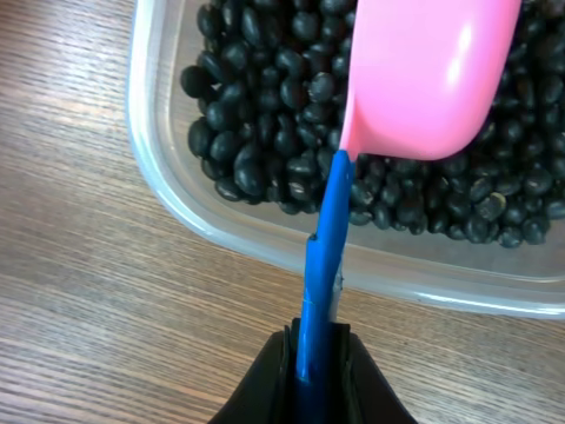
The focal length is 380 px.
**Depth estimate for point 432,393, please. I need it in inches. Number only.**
7.1

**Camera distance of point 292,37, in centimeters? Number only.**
13.0

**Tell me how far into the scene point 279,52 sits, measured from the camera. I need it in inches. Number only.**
5.0

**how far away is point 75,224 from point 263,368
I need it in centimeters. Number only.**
16.0

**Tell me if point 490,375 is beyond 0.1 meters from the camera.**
yes

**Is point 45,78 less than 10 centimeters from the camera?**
no

